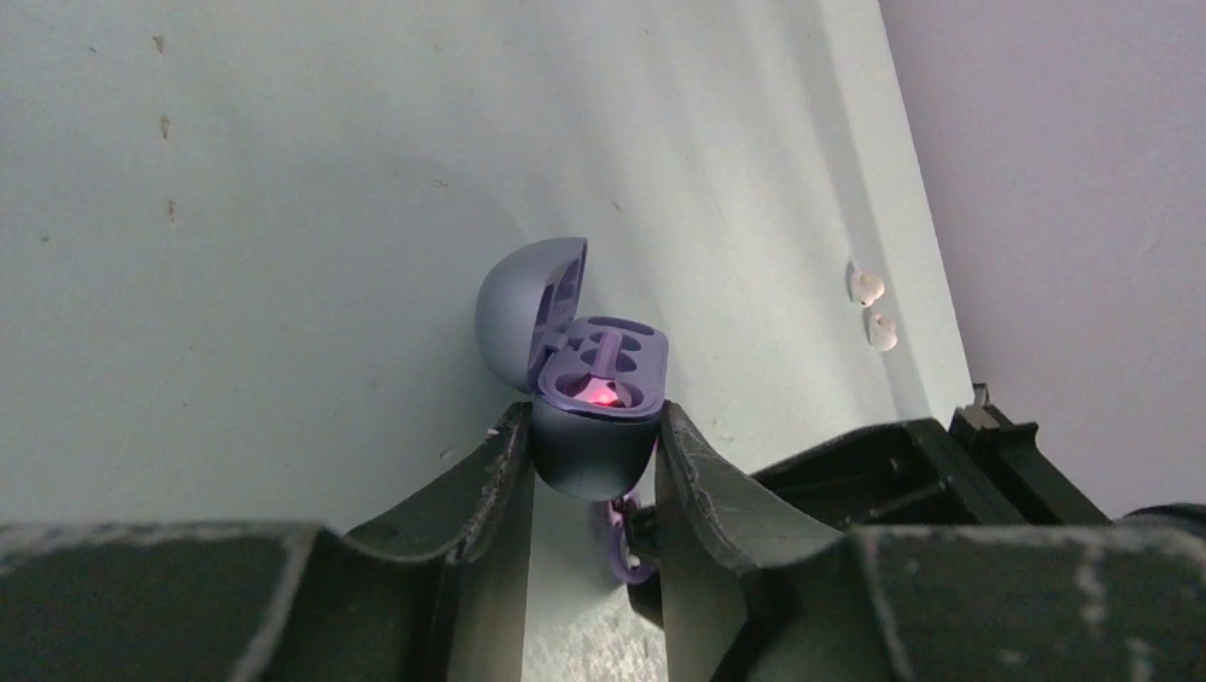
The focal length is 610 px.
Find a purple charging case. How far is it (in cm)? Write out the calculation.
Position in the image: (546, 347)
Edges: (525, 248), (638, 479)
Size in pixels = sqrt((638 - 525)^2 + (479 - 248)^2) = 257 px
Physical size ≈ 5.8 cm
Distance from the camera = focal length * physical size / size in pixels = 610 * 5.8 / 257 = 13.8 cm
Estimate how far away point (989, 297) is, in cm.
67.5
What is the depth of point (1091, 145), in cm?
57.3
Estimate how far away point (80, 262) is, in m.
0.095
